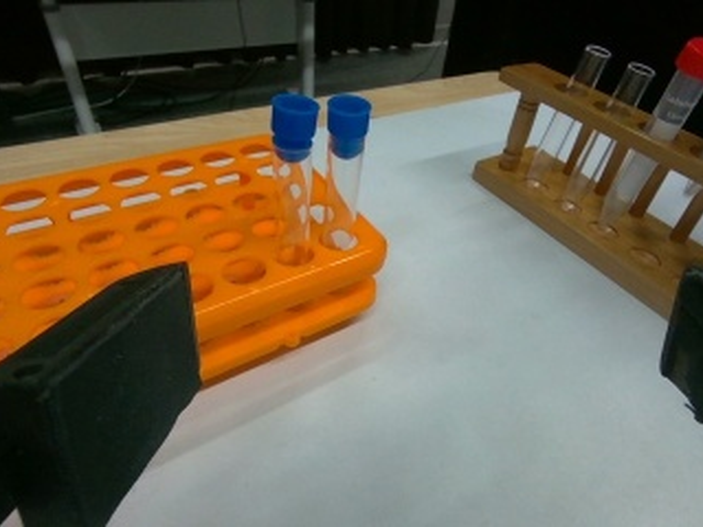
**Depth check: which is nearer the camera, point 332,178 or point 427,71?**
Point 332,178.

**Could you tell me how far apart point 121,466 and point 451,255 really are in inches?**
9.6 inches.

**Tell me the distance from the viewpoint to point 451,255. I need it in inches.**
11.5 inches.

**Depth reading at point 563,398 in inches?**
8.6 inches.

**What's the camera depth reading for point 121,466 in inches?**
2.7 inches.

**In this picture, how far from the camera is point 42,80 in inches?**
71.7 inches.

**What's the range from the camera to point 225,86 in inches?**
75.7 inches.

**Kindly provide the distance between point 42,80 and point 563,398. I need it in inches.**
84.9 inches.

